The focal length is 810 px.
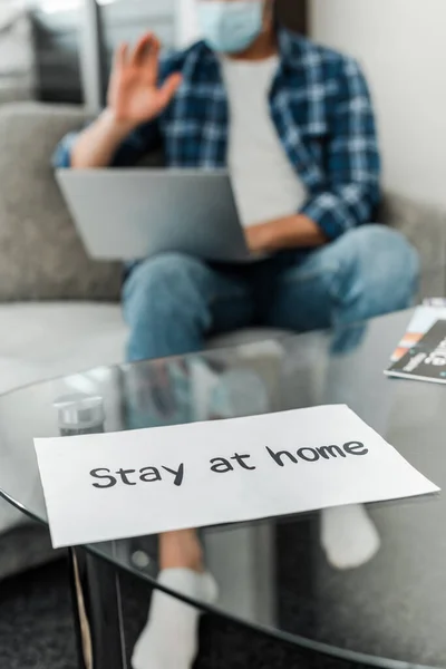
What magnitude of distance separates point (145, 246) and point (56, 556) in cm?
50

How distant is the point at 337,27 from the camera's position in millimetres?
2074

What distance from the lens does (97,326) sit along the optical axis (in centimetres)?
140

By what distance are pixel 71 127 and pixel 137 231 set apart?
464 mm

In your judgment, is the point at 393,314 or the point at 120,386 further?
the point at 393,314

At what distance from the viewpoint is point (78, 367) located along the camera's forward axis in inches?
47.5

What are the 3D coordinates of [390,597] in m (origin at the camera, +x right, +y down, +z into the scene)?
(0.10, 0.16, 0.49)

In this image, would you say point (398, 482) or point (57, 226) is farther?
point (57, 226)

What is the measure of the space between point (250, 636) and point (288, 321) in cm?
58

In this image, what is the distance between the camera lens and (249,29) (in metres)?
1.54

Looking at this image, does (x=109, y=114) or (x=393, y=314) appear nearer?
(x=393, y=314)

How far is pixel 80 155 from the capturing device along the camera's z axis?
150 cm

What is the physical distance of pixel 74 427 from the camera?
0.73 meters

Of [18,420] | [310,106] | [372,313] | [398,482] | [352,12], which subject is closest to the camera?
[398,482]

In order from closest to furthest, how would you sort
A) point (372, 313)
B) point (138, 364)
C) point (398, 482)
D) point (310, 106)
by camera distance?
point (398, 482) < point (138, 364) < point (372, 313) < point (310, 106)

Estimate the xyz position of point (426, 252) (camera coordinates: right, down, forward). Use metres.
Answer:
(0.36, -0.14, 1.42)

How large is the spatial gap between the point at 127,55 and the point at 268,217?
39 centimetres

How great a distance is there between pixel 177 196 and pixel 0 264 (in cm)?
54

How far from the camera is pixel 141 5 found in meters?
2.32

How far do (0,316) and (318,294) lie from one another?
57 centimetres

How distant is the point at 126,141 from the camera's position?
5.10 ft

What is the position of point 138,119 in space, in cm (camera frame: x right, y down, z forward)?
(-15, -38, 144)

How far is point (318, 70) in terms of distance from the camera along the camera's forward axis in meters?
1.58
